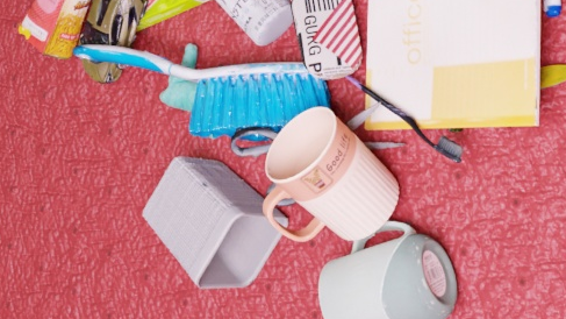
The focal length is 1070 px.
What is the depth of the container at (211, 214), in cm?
110.2
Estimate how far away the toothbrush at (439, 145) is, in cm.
102.2
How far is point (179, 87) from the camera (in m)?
1.164
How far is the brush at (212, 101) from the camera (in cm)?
113.1
